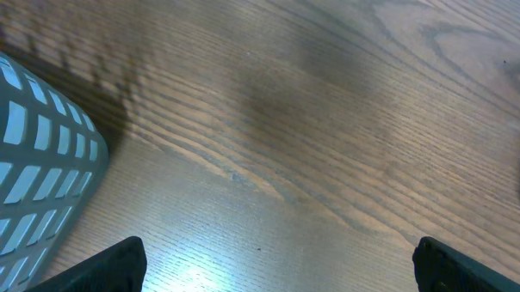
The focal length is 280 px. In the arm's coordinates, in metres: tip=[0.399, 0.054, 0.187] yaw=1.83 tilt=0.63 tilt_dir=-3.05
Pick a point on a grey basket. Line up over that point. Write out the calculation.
Grey basket: pixel (54, 158)
Going straight down, the gripper lands at: (253, 218)
Gap right in the image ≈ -0.137 m
Gap up in the image ≈ 0.045 m
Image right, in the arm's axes = (cos(yaw), sin(yaw)) = (cos(1.83), sin(1.83)) = (-0.256, 0.967)
Image up, in the arm's axes = (-sin(yaw), cos(yaw)) = (-0.967, -0.256)
Move = gap right * image right + gap up * image up = -0.137 * (-0.256, 0.967) + 0.045 * (-0.967, -0.256) = (-0.008, -0.144) m
Target = tip + move = (0.399, 0.054) + (-0.008, -0.144) = (0.391, -0.090) m
Distance to move = sqrt((-0.008)^2 + (-0.144)^2) = 0.144 m
Lined up to begin with (within 0.02 m)? 0.144 >= 0.02, so no
